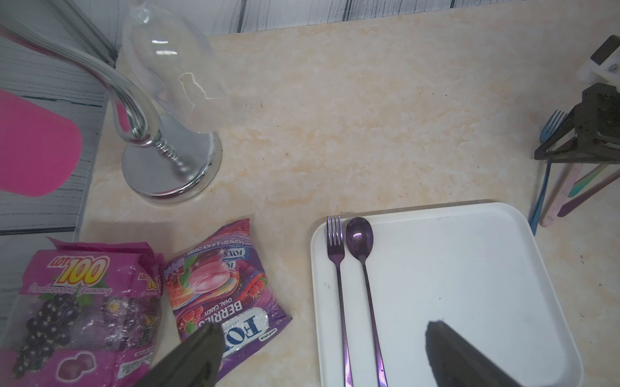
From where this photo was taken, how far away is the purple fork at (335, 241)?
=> About 29.4 cm
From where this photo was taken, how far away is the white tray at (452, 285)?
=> About 28.4 cm
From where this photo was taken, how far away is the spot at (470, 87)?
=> About 39.0 cm
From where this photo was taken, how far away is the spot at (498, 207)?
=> About 31.1 cm
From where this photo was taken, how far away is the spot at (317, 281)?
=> About 28.9 cm
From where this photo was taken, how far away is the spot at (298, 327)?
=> About 27.5 cm
